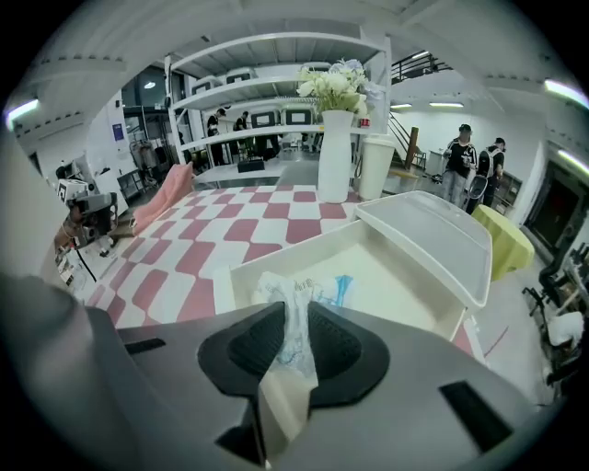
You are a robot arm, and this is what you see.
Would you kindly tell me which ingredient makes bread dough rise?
Yeast
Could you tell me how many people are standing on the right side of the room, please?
Two people
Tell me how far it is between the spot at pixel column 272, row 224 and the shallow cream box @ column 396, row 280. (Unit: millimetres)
261 millimetres
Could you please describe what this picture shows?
A gripper holds a crinkled, pale plastic-looking item over an open cream box on a checkered tablecloth, with flowers, shelves and several people in a large room behind.
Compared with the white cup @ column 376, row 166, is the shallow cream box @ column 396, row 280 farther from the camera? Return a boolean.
False
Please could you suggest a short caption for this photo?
Gripper at work over a checkered table
